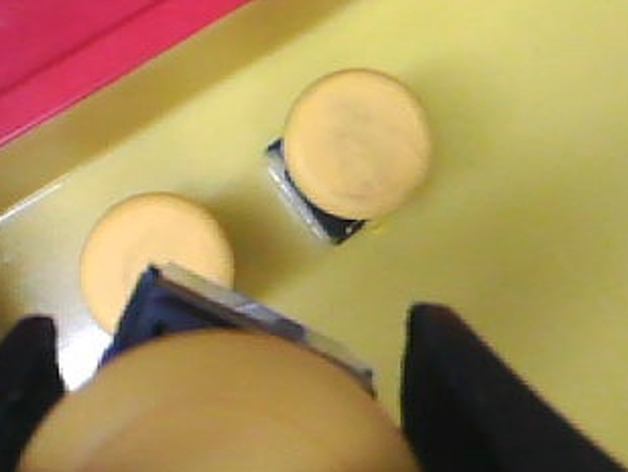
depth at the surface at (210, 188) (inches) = 12.6
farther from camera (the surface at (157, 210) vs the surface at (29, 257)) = surface at (29, 257)
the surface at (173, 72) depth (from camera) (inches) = 12.0
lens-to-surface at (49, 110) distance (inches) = 11.3
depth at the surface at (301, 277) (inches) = 12.6
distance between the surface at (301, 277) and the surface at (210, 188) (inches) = 1.6
